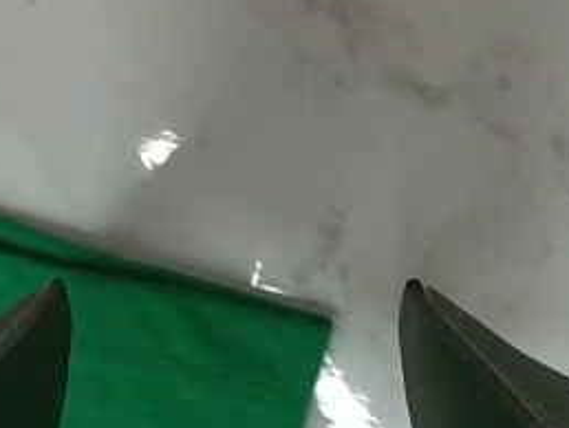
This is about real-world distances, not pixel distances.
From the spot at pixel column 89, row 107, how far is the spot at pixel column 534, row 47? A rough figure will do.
76 millimeters

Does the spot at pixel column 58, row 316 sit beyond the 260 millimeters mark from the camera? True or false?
false

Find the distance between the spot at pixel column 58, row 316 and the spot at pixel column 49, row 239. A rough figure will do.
26 millimeters

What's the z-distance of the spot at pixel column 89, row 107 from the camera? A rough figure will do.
152 millimeters

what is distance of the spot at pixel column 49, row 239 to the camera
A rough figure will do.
162 millimeters

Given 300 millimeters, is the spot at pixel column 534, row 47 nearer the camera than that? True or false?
true

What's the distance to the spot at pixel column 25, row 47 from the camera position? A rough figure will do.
151 millimeters

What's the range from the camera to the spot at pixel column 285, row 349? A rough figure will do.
161 millimeters

